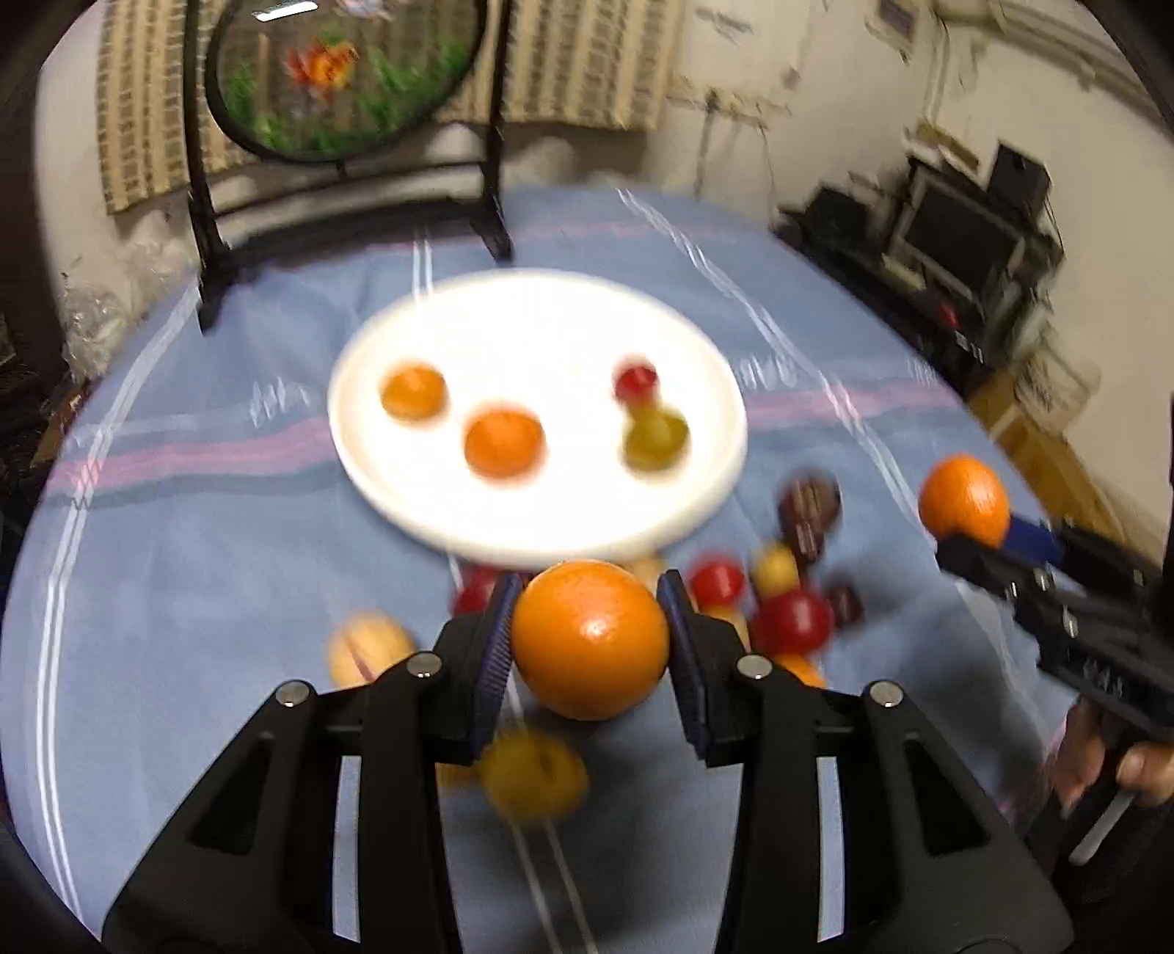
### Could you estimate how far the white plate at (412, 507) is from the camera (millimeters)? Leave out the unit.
200

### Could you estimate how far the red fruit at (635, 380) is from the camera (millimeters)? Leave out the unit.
275

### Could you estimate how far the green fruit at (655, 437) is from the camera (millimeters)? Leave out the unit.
234

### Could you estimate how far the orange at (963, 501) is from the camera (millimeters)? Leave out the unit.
128

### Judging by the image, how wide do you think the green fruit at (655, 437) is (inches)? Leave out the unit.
1.3

